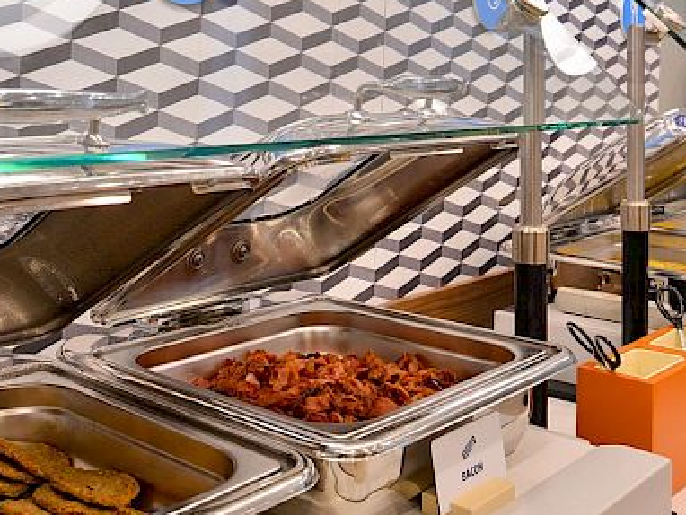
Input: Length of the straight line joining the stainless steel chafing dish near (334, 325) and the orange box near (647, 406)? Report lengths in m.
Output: Roughly 0.322 m in a straight line.
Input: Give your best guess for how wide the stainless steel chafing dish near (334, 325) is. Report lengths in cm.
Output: Best guess: 44.7 cm.
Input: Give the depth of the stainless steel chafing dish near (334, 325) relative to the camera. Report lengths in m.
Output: It's 1.546 m away.
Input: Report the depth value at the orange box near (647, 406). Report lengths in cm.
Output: The camera is 143.5 cm from the orange box near (647, 406).
